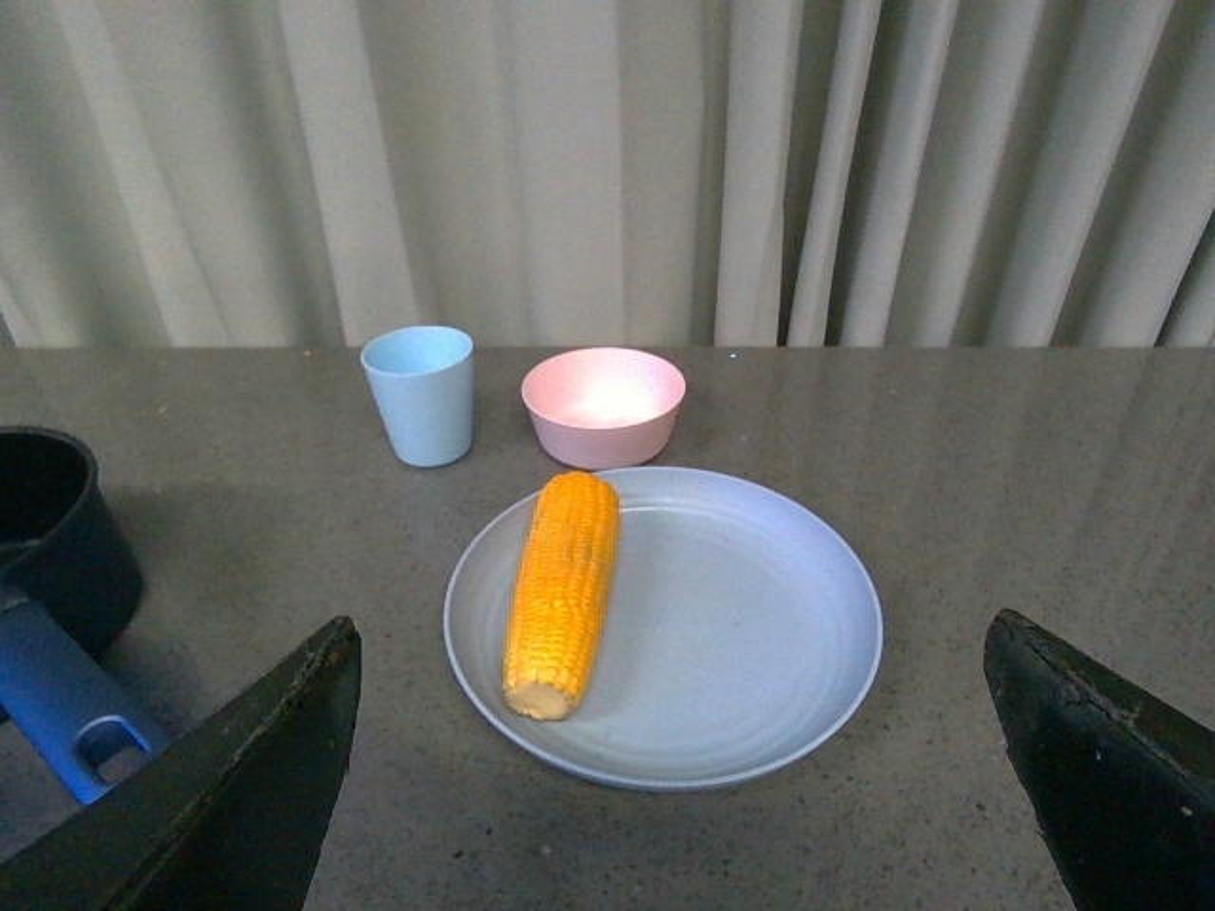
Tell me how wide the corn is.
4.8 cm, roughly.
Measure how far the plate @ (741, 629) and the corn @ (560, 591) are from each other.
My estimate is 10.4 cm.
